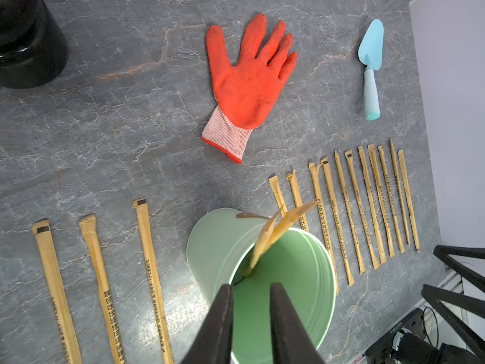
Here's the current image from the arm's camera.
### Putting the black vase at pixel (9, 41) and the mint-green cup at pixel (296, 263) in a lunchbox without changing their sideways order in the image, on which side does the black vase at pixel (9, 41) end up: left or right?
left

### After rotating this photo by 180 degrees, is the mint-green cup at pixel (296, 263) to the left or right of the black vase at pixel (9, 41)?
left

